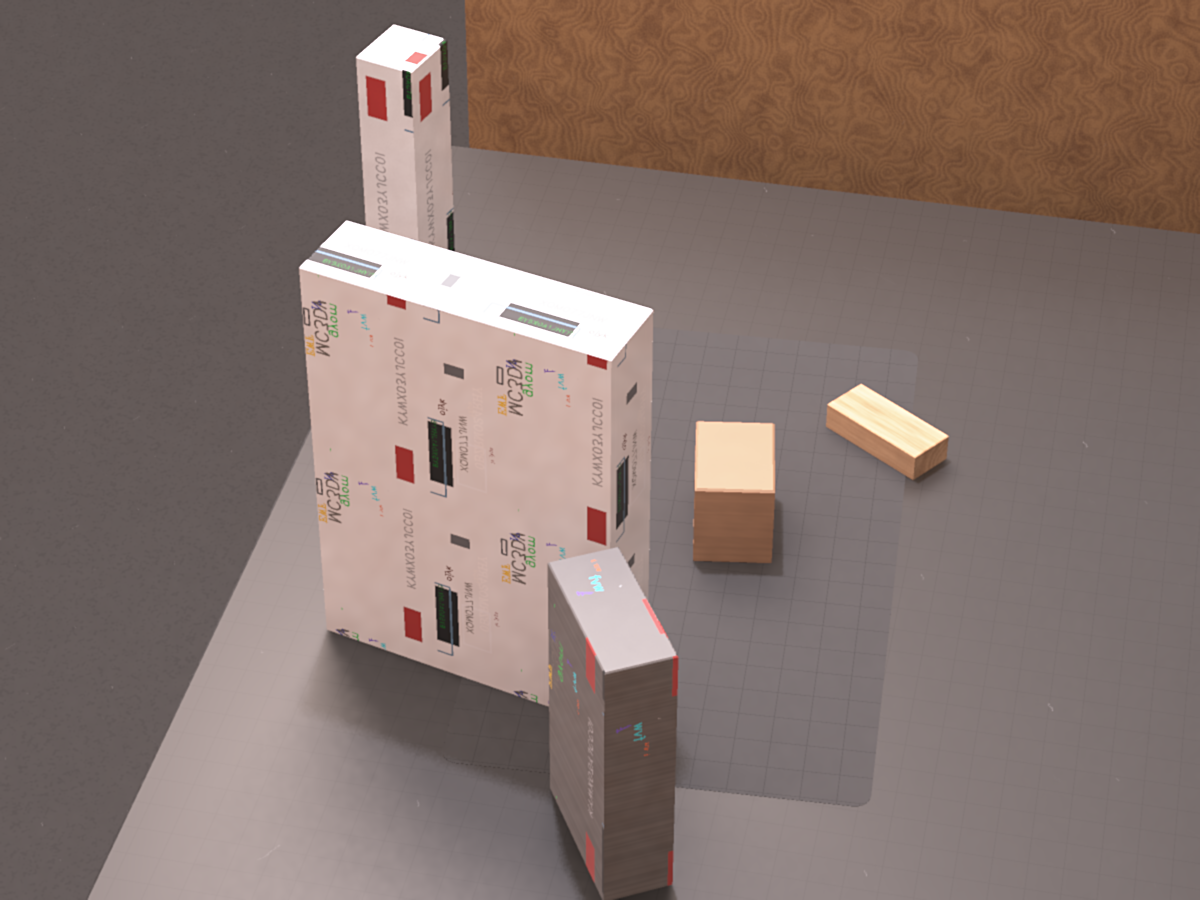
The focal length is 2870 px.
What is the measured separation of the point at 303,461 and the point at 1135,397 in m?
0.55

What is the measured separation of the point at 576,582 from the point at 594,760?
0.308 ft

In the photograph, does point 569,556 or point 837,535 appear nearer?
point 569,556

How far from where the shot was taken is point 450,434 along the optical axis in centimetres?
158.2

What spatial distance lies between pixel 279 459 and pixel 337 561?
115.7 cm

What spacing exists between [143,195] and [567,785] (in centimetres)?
175.5

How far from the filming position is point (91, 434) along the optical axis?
9.384 feet

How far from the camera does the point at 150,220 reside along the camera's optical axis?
10.363 feet

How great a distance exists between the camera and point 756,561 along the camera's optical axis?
1.77m

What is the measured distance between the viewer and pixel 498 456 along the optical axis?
1574 millimetres

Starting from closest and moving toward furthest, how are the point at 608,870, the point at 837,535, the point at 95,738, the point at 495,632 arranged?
1. the point at 608,870
2. the point at 495,632
3. the point at 837,535
4. the point at 95,738

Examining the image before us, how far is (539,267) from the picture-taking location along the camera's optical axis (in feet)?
6.65

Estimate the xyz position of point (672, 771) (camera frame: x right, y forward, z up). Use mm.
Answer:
(38, 1510, -169)

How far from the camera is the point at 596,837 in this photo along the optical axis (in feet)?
5.05

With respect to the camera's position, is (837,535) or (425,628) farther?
(837,535)

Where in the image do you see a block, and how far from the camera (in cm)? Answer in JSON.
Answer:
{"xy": [734, 492], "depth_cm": 174.0}

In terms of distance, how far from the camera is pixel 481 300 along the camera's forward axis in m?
1.54

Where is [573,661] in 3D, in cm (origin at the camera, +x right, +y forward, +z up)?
(-1.4, 150.7, -11.1)
